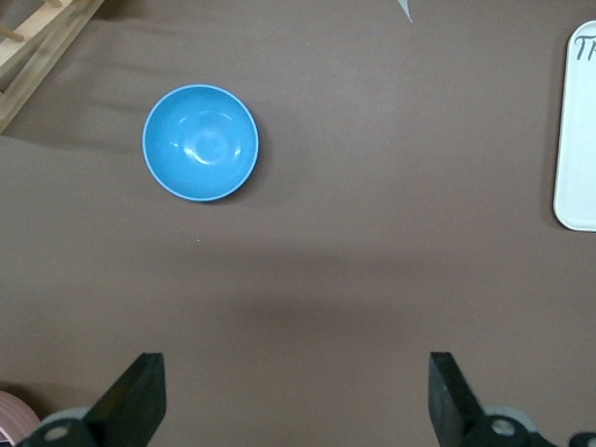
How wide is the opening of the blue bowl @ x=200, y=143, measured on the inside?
12.4 centimeters.
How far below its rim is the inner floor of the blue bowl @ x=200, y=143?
3.2 centimeters.
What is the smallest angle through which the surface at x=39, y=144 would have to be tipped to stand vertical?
90 deg.
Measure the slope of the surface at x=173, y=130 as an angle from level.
33 deg.
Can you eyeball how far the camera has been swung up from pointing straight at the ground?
8 deg.
